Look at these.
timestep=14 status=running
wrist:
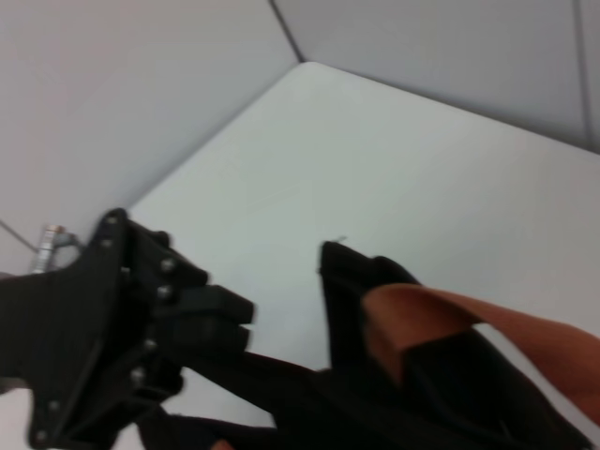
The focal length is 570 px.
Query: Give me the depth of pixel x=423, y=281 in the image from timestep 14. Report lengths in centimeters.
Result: around 44 centimeters
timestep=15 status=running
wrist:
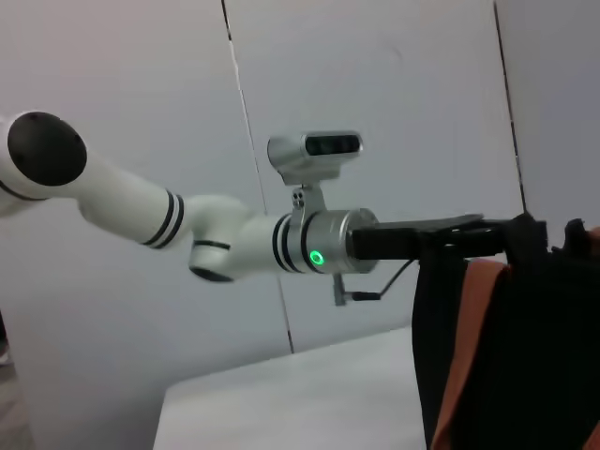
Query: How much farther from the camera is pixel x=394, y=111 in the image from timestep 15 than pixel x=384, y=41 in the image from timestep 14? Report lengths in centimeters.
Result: 28 centimeters
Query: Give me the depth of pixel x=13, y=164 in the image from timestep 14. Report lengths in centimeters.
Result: around 62 centimeters
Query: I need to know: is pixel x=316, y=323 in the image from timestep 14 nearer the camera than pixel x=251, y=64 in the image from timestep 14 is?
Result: yes
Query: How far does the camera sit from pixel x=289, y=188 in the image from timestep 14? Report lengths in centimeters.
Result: around 58 centimeters
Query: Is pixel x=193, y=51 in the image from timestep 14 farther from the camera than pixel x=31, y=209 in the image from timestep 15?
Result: no
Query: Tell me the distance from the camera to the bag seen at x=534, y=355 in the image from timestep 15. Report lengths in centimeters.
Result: around 31 centimeters
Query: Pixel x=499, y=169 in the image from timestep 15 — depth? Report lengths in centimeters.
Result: around 90 centimeters
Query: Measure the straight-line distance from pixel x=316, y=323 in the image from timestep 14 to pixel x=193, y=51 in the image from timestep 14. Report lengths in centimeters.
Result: around 39 centimeters
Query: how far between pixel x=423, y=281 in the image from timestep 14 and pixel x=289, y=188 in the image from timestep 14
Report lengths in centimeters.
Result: around 19 centimeters
